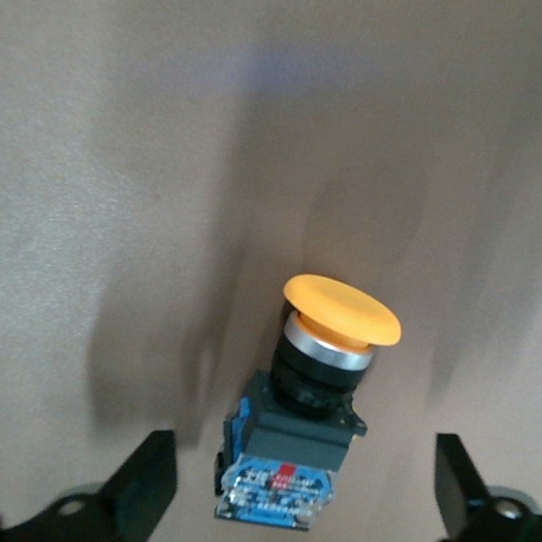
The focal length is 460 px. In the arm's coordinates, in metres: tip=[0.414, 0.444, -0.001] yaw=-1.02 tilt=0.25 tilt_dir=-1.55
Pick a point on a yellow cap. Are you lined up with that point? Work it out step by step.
Yellow cap: pixel (342, 314)
Spot straight below the gripper: (310, 445)
Error right in the image: about 0.007 m
Error up in the image: about 0.055 m
Image right, in the arm's axes = (cos(yaw), sin(yaw)) = (cos(-1.02), sin(-1.02)) = (0.523, -0.852)
Image up, in the arm's axes = (-sin(yaw), cos(yaw)) = (0.852, 0.523)
Move = error right * image right + error up * image up = 0.007 * (0.523, -0.852) + 0.055 * (0.852, 0.523) = (0.051, 0.023) m
Target = tip + move = (0.414, 0.444) + (0.051, 0.023) = (0.465, 0.467) m
Distance to move = sqrt(0.051^2 + 0.023^2) = 0.056 m
Lined up (within 0.02 m)? 0.056 >= 0.02, so no
